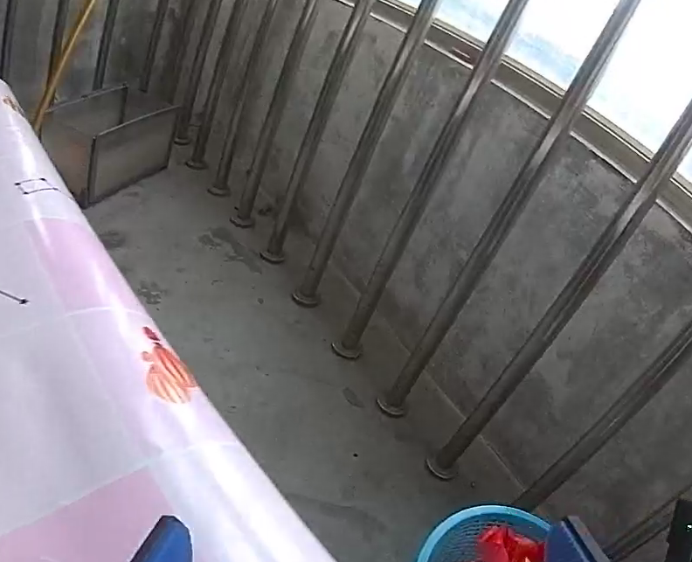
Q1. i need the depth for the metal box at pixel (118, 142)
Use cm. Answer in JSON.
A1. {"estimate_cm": 110.2}

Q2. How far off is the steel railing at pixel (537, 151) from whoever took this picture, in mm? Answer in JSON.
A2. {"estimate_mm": 639}

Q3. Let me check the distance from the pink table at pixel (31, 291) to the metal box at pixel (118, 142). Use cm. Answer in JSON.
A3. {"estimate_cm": 96.7}

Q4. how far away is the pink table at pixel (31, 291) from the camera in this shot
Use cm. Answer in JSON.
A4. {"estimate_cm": 25.4}

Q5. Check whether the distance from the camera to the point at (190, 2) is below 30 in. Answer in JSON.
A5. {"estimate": false}

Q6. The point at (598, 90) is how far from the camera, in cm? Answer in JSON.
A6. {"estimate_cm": 63.5}

